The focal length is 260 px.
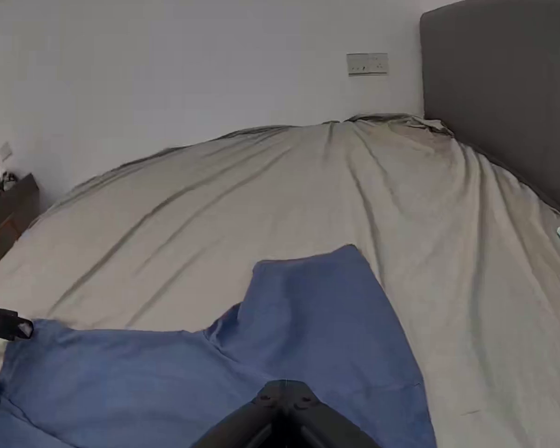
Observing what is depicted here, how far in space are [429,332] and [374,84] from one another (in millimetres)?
1124

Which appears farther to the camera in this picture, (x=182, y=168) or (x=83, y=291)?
(x=182, y=168)

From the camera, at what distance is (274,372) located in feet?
0.727

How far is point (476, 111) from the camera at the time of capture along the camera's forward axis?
0.646 metres

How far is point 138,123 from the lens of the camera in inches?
45.57

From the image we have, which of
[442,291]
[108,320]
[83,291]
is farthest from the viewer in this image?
[83,291]

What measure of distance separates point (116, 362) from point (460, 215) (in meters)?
0.580

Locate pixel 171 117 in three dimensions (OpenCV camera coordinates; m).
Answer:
(-0.508, -0.526, 1.152)

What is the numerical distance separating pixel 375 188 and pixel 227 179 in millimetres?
383

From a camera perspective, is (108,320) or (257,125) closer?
(108,320)

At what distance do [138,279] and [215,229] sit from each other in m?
0.167

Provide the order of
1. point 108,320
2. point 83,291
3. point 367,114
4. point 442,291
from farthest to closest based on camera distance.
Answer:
1. point 367,114
2. point 83,291
3. point 108,320
4. point 442,291

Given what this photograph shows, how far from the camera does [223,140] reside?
44.81 inches

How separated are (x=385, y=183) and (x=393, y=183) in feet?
0.059

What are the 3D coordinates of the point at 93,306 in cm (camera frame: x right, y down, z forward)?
(-32.1, 12.5, 36.5)

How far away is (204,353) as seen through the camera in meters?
0.257

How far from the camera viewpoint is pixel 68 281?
446mm

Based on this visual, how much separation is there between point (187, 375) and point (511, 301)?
1.304 feet

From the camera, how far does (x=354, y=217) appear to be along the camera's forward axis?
44.3 centimetres

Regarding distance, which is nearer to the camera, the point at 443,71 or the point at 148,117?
the point at 443,71

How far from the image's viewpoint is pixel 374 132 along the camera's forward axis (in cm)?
91.1

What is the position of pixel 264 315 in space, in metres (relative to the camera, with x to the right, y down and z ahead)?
(-0.018, 0.103, 0.288)

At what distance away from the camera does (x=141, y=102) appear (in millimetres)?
1101
